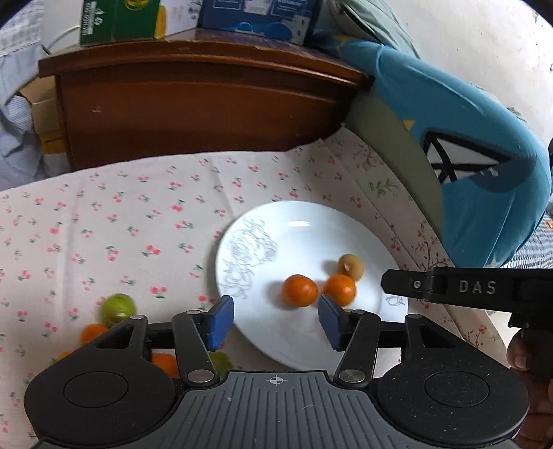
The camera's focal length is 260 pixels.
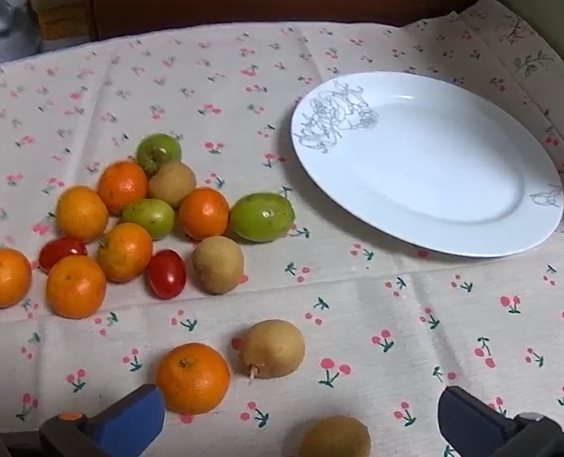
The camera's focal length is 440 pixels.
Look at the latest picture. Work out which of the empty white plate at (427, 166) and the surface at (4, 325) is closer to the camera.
The surface at (4, 325) sits closer.
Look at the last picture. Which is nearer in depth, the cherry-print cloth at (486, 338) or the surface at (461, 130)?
The cherry-print cloth at (486, 338) is nearer the lens.
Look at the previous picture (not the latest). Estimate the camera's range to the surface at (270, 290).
The depth is 24 centimetres.
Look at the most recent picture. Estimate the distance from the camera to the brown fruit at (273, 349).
19 centimetres.
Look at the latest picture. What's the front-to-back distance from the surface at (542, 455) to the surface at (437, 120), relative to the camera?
Roughly 28 centimetres farther from the camera.
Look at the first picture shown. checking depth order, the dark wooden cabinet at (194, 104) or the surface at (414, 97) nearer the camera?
the surface at (414, 97)
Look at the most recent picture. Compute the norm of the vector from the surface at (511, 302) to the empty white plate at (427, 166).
Looks like 12 centimetres.
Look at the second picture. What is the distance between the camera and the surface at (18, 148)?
It's roughly 31 centimetres from the lens.
